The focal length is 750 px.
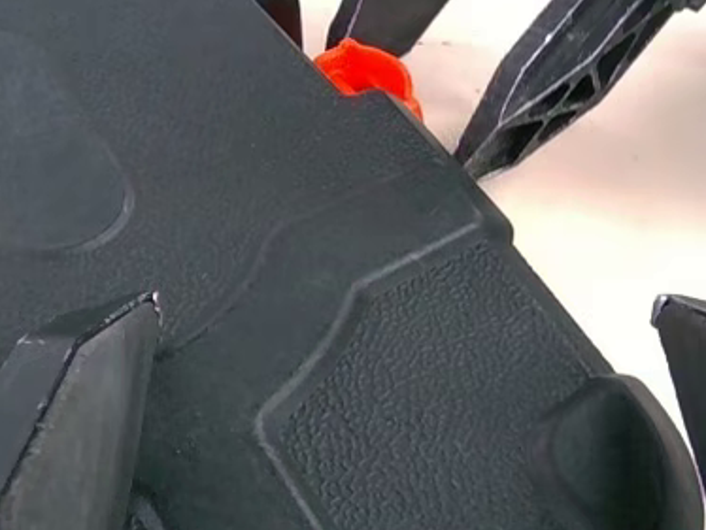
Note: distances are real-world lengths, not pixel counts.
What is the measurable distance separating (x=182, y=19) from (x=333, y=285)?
0.074m

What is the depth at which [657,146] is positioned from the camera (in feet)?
0.690

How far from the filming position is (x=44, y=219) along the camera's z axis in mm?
121

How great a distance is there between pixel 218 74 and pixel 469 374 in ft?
0.259

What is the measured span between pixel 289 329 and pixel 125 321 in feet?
0.110

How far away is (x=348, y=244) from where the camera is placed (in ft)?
0.418

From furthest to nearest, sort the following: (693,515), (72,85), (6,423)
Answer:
(72,85) > (693,515) > (6,423)

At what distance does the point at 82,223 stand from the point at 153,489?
47mm

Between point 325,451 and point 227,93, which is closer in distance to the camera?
point 325,451

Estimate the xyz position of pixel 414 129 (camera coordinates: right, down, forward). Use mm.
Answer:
(12, -27, 146)

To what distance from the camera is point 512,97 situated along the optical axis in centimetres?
15.4

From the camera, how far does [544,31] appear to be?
5.98 inches

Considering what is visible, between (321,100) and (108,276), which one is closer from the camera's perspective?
(108,276)

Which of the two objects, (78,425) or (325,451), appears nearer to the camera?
(78,425)

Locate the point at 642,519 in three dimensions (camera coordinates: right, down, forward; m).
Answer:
(0.040, 0.036, 0.102)

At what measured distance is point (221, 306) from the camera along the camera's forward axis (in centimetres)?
11.7

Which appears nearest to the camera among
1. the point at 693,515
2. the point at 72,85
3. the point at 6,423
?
the point at 6,423

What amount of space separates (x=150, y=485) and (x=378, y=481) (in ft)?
0.102

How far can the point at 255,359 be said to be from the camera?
0.367ft

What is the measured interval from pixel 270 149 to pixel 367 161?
0.059 feet

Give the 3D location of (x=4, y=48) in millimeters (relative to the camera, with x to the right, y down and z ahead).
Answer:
(-68, -43, 146)

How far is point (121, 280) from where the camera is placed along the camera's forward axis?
0.383 feet

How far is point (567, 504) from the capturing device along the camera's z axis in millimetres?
103
